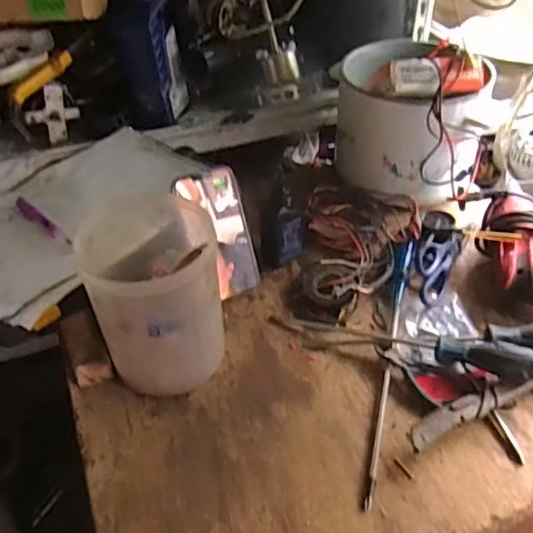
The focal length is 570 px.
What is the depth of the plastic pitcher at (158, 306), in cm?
61.5
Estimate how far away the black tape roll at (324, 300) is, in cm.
70.9
